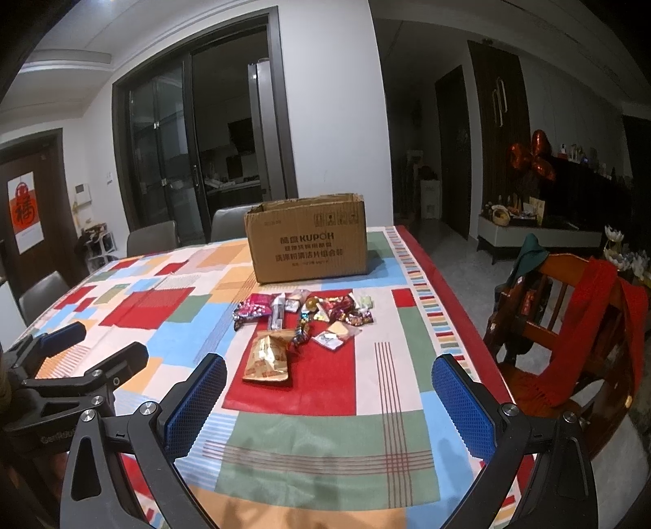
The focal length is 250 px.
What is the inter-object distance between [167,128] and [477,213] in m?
3.05

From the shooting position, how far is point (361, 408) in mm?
244

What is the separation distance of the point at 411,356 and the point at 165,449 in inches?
11.81

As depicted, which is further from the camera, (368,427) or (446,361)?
(368,427)

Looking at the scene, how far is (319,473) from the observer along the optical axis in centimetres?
18.0

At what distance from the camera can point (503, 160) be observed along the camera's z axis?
1869 millimetres

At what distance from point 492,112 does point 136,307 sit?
2930 mm

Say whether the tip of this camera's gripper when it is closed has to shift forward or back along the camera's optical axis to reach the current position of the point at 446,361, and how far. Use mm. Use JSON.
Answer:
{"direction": "back", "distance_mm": 32}

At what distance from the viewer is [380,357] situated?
308mm

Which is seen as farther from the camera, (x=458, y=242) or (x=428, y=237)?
(x=428, y=237)

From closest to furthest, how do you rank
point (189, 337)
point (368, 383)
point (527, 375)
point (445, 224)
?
point (368, 383), point (189, 337), point (527, 375), point (445, 224)

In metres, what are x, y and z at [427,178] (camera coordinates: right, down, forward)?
(1.462, -1.513, 3.327)

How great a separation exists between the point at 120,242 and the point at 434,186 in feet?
12.95

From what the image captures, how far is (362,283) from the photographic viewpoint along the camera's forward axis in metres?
0.49

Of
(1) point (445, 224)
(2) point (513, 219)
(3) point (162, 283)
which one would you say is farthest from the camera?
(1) point (445, 224)

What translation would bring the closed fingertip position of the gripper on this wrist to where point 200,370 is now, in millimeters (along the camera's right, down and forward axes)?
(-54, 0, -41)

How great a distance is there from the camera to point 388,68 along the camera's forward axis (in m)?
2.41

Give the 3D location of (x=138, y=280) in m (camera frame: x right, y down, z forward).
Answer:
(-0.629, 0.001, 0.651)

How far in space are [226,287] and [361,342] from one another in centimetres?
34.5

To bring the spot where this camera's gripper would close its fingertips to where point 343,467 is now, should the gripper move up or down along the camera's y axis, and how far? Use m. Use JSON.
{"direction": "down", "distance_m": 0.136}

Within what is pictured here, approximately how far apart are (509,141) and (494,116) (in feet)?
0.99

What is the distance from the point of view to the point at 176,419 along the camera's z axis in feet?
0.20

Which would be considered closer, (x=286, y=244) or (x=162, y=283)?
(x=286, y=244)

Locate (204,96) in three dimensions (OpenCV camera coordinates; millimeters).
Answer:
(-1957, -2859, 2756)

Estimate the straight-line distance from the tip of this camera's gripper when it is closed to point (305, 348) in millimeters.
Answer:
220

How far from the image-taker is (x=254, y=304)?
1.342 feet

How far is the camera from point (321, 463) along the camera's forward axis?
0.19 meters
